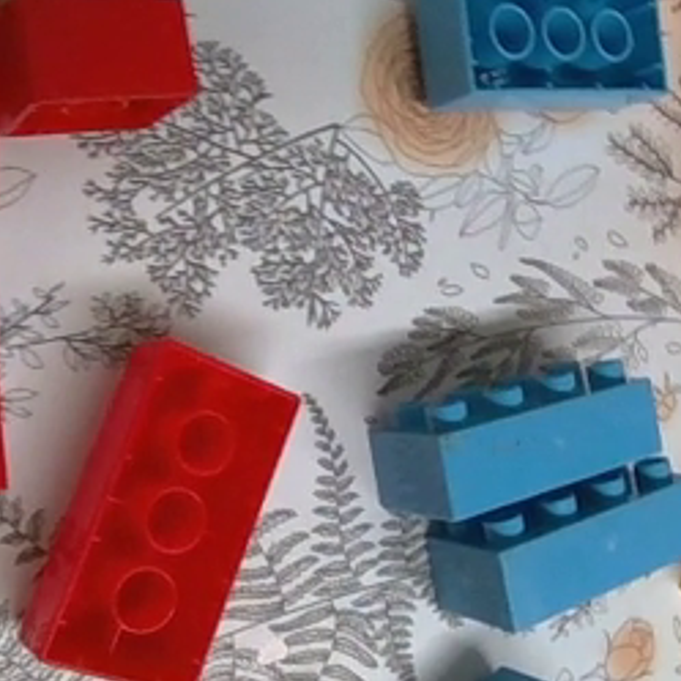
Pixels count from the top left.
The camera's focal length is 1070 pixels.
- Tell me how long one of the red bricks is, end to end.
- 6.4 centimetres
- What's the camera's distance to the red bricks?
- 20.7 centimetres
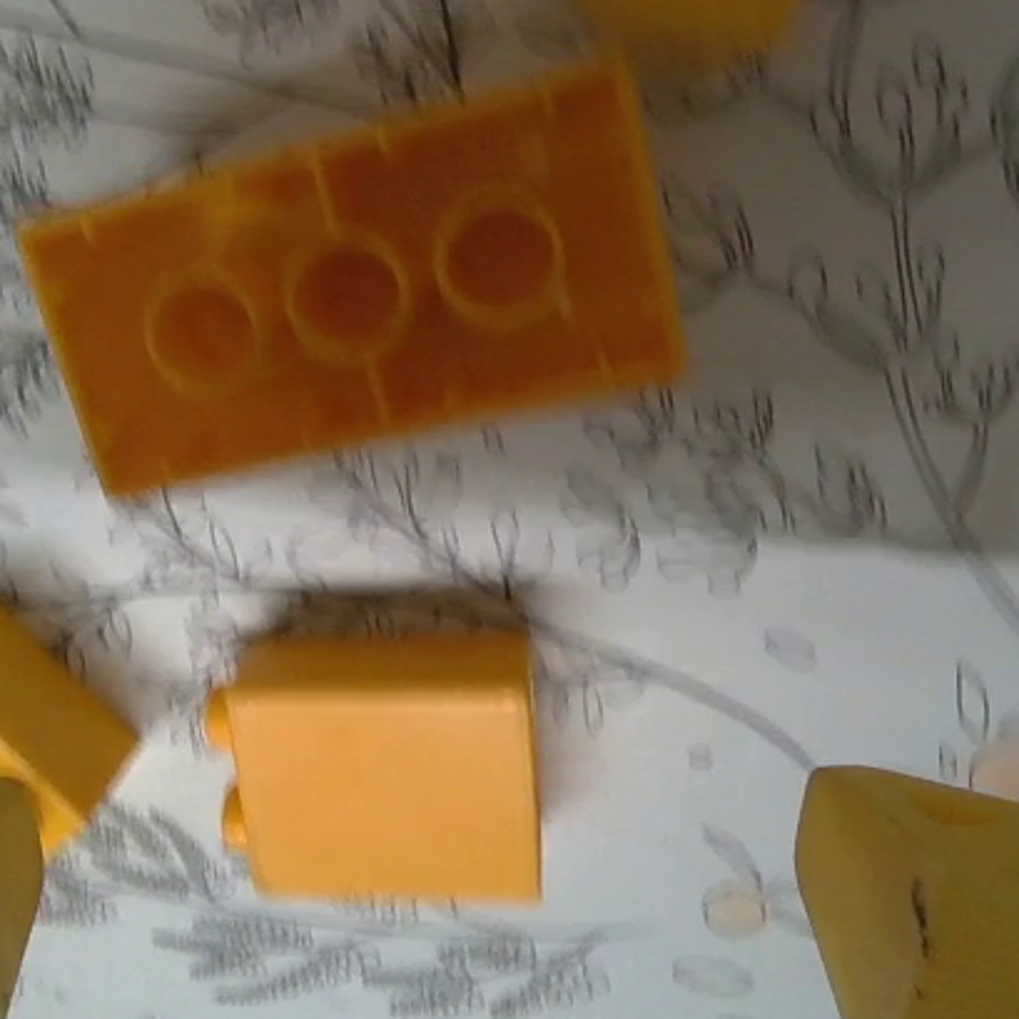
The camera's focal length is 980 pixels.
- What's the camera's distance to the upturned orange lego at (350,272)?
- 10.1 centimetres
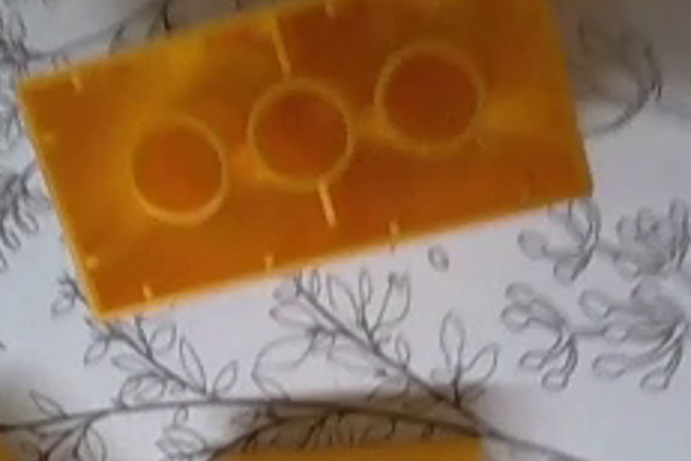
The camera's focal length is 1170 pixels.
- What's the camera's distance to the upside-down orange brick?
- 14.1 centimetres
